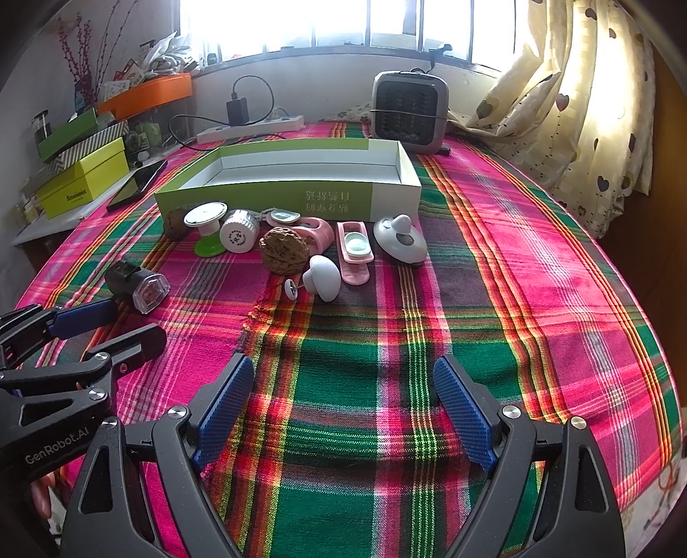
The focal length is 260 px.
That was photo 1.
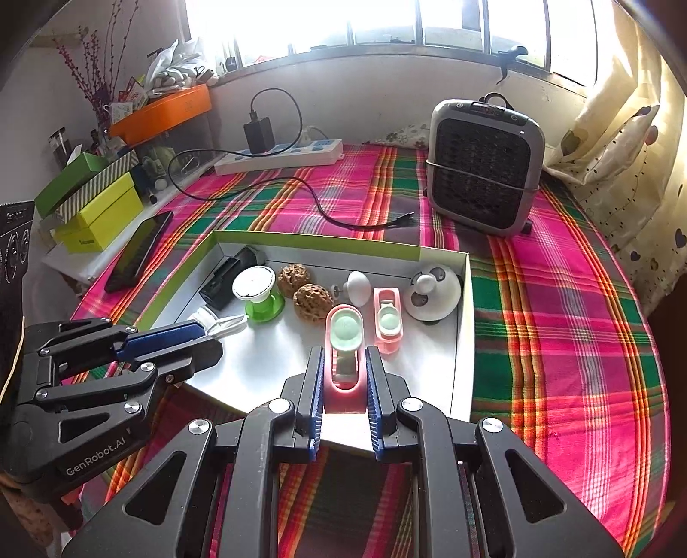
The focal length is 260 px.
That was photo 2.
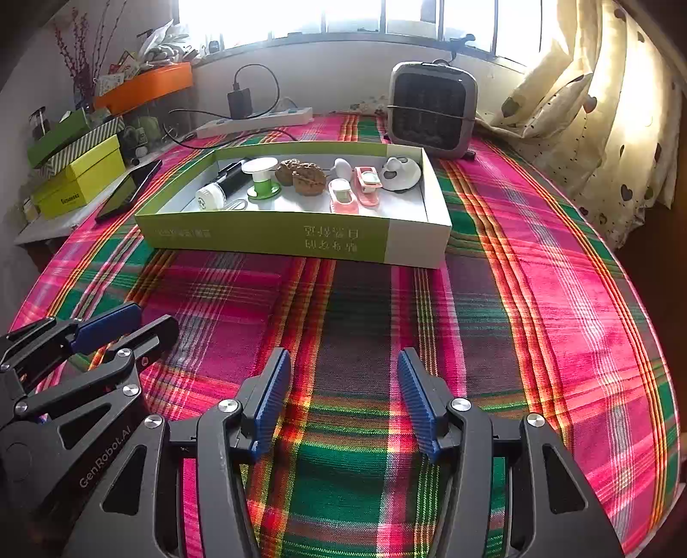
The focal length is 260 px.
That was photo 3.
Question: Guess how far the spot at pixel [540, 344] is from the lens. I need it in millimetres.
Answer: approx. 126 mm

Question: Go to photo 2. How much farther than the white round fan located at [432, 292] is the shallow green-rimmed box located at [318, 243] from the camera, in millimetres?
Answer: approx. 37 mm

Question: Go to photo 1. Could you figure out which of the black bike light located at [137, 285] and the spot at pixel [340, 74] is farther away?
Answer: the spot at pixel [340, 74]

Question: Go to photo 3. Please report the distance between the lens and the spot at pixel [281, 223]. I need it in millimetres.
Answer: approx. 155 mm

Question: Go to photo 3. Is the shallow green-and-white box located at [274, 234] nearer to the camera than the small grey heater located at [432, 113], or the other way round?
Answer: the shallow green-and-white box

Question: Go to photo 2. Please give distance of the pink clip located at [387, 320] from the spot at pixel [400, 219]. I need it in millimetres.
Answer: approx. 151 mm

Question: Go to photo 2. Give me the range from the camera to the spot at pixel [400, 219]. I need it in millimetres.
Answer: approx. 277 mm

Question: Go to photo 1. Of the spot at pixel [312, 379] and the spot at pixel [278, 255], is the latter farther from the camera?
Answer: yep

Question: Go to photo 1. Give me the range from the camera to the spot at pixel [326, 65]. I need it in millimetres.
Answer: approx. 500 mm

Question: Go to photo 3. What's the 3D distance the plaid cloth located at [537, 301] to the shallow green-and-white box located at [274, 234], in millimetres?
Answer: approx. 186 mm

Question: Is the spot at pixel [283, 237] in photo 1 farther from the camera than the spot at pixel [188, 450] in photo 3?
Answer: yep

